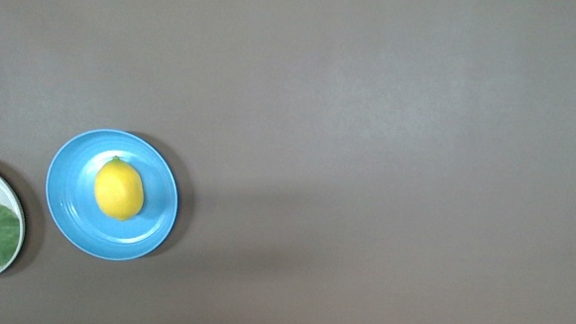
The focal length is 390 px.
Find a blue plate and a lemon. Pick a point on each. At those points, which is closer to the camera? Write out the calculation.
Blue plate: at (150, 233), depth ≈ 59.4 cm
Lemon: at (118, 187), depth ≈ 53.0 cm
Depths: 53.0 < 59.4
Answer: lemon
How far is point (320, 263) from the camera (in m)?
0.611
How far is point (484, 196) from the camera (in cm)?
58.6
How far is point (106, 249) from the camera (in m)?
0.594
